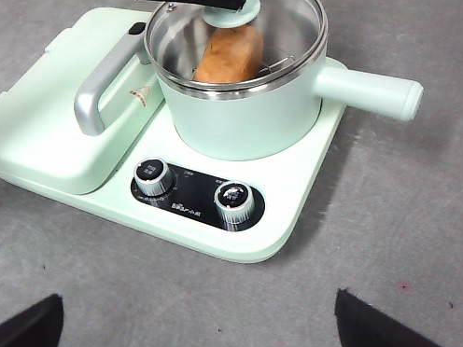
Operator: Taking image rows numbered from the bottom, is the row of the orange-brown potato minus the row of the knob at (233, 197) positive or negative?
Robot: Positive
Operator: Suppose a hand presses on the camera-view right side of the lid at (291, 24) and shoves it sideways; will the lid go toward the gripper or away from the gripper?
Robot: Toward the gripper
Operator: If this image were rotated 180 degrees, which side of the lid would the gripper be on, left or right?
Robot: Right
